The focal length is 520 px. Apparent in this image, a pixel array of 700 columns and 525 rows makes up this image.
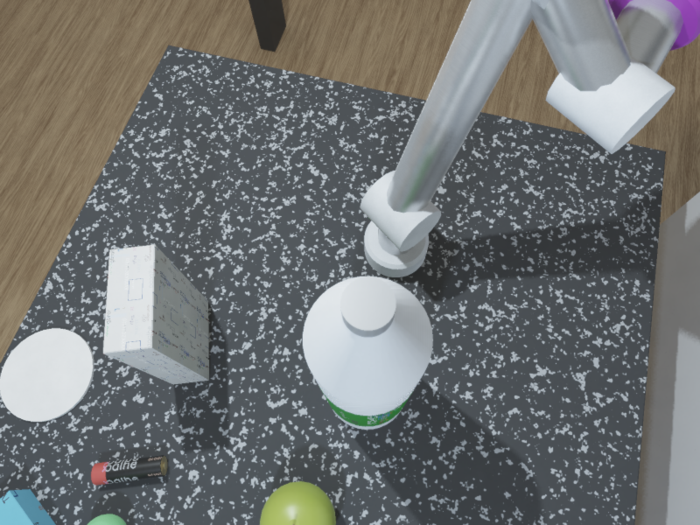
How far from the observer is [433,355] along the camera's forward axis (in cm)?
58.0

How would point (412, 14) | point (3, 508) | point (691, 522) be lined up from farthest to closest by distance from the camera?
point (412, 14), point (691, 522), point (3, 508)

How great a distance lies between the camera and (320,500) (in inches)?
19.00

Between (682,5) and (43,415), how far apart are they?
2.256 ft

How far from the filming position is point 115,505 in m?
0.533

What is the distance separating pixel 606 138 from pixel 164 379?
46.2 cm

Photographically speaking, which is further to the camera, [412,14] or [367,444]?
[412,14]

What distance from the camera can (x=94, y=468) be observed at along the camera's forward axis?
0.528 meters

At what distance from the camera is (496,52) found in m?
0.363

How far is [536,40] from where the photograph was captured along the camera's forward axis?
1.670m

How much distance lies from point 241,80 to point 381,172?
0.800ft

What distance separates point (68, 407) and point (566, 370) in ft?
1.781

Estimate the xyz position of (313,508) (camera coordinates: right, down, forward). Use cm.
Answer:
(-3.3, 22.3, 47.2)

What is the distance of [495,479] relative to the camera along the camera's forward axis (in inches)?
20.95

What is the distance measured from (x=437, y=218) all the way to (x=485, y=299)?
0.429 ft

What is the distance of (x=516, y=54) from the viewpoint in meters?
1.652

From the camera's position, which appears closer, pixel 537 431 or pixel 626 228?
pixel 537 431

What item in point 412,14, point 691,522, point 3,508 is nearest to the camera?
point 3,508

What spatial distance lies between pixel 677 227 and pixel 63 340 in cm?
84.5

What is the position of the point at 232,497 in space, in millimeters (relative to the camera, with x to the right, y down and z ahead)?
(-120, 240, 533)

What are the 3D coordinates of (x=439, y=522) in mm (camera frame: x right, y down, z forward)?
(89, 259, 519)

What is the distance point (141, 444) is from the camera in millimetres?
554
